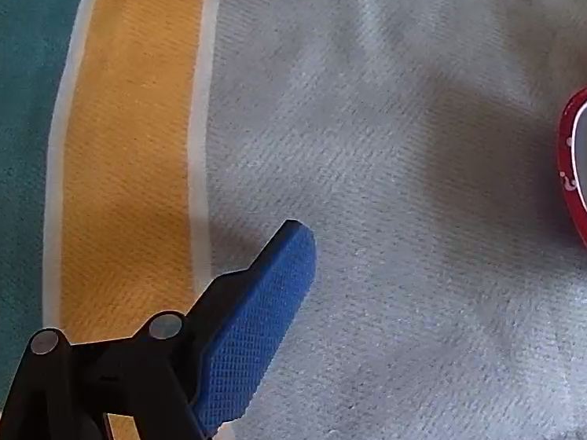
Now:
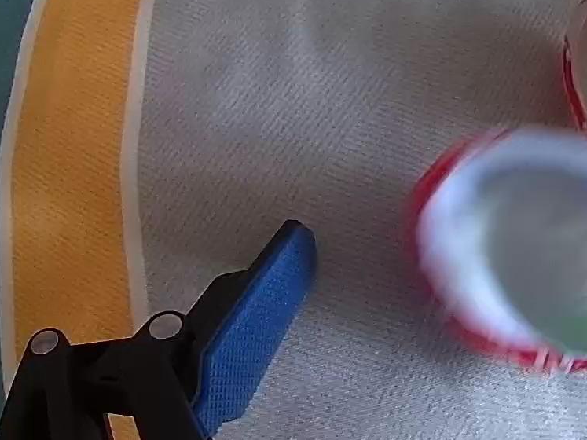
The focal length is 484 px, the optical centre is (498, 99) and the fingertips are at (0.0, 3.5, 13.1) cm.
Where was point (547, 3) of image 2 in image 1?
out of view
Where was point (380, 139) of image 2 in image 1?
[446, 127]
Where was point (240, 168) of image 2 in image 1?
[311, 147]
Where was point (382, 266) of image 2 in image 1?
[445, 244]
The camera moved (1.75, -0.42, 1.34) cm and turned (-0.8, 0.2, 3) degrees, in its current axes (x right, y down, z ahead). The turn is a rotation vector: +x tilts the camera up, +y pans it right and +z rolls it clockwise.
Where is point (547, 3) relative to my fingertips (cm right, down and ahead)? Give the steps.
In image 1: out of view, so can't triangulate
Depth by eye ≈ 17.5 cm
Right of the camera = (x - centre x) × depth / focal length = (547 - 498) × 17.5 / 484 = 1.8 cm
Down from the camera = (y - centre y) × depth / focal length = (3 - 99) × 17.5 / 484 = -3.5 cm
From the fingertips = (right, down, depth) - fingertips = (1.8, -3.5, 17.5) - (0.0, 3.5, 13.1) = (1.8, -7.0, 4.4) cm
Would closing now pinch that exact spot? no
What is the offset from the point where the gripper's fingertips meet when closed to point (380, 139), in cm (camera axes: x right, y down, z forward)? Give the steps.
In image 1: (446, 127)
Lens distortion: small
With the camera's turn undone = (446, 127) rotated by (0.8, -0.2, -3) degrees = (446, 123)
Disparity in x = 446 - 380 = 66 px
Pixels from centre = 446 - 498 = -52 px
Depth = (focal length × move right - pixels from centre × move ahead) / disparity = (484 × 1.75 - (-52) × 1.34) / 66 = (847 - (-69.68)) / 66 = 916.68 / 66 = 13.9 cm
Right of the camera = (x - centre x) × depth / focal length = (380 - 498) × 13.9 / 484 = -3.4 cm
Down from the camera = (y - centre y) × depth / focal length = (139 - 99) × 13.9 / 484 = 1.1 cm
From the fingertips = (right, down, depth) - fingertips = (-3.4, 1.1, 13.9) - (0.0, 3.5, 13.1) = (-3.4, -2.4, 0.8) cm
Would closing now pinch that exact spot? no
